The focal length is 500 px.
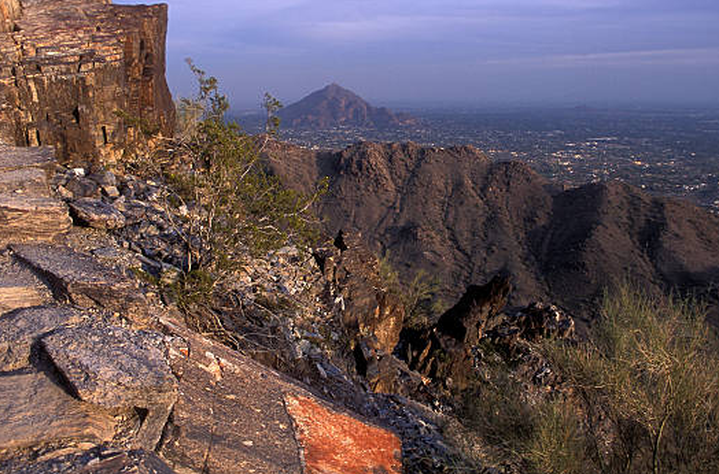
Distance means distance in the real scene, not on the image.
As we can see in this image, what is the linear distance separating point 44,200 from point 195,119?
4.15 m

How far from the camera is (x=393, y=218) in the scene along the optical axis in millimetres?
35354

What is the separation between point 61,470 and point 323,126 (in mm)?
78786

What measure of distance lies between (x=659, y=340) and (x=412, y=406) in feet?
11.8

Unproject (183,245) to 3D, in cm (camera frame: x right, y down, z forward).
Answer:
(-220, 11, 631)

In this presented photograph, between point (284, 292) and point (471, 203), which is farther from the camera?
point (471, 203)

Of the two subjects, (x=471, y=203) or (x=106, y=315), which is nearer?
(x=106, y=315)

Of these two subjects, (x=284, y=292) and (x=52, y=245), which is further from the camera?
(x=284, y=292)

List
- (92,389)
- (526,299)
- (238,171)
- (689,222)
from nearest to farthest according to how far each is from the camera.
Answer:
(92,389), (238,171), (526,299), (689,222)

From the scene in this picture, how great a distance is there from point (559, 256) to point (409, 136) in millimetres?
51757

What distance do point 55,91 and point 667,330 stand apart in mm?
8461

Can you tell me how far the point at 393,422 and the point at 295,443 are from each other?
3.14 m

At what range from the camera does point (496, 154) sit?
64.1 metres

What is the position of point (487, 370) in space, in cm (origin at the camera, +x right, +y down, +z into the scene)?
(218, 226, 832)

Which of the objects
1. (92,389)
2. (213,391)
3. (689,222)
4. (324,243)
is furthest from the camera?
(689,222)

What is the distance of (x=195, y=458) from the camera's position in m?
2.96

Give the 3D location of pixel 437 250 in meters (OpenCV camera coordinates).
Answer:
(4.78, 0.79, 30.27)

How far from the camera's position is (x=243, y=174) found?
5780mm

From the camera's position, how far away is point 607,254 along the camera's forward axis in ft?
89.9

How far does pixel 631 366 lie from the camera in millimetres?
4926

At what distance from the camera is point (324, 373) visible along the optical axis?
20.0 ft

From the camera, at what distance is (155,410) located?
3.05 m

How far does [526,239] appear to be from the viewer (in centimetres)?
3229
